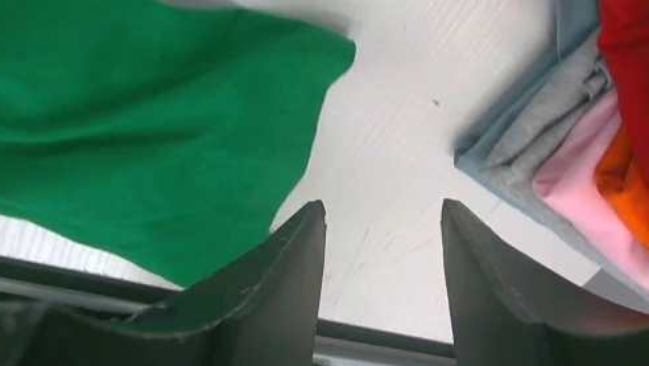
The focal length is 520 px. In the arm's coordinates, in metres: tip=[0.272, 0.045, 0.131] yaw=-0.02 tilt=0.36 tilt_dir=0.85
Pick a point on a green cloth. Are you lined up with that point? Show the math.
Green cloth: pixel (143, 127)
Spot straight below the gripper: (329, 64)
Error right in the picture ≈ -0.081 m
Error up in the picture ≈ -0.012 m
Picture right, in the arm's axes = (cos(yaw), sin(yaw)) = (cos(-0.02), sin(-0.02)) = (1.000, -0.020)
Picture up, in the arm's axes = (-sin(yaw), cos(yaw)) = (0.020, 1.000)
Move = error right × picture right + error up × picture up = -0.081 × (1.000, -0.020) + (-0.012) × (0.020, 1.000) = (-0.081, -0.010) m
Target = tip + move = (0.272, 0.045) + (-0.081, -0.010) = (0.191, 0.035) m
Length of the move = √((-0.081)² + (-0.010)²) = 0.082 m
Lined up (within 0.02 m)? 0.082 ≥ 0.02, so no
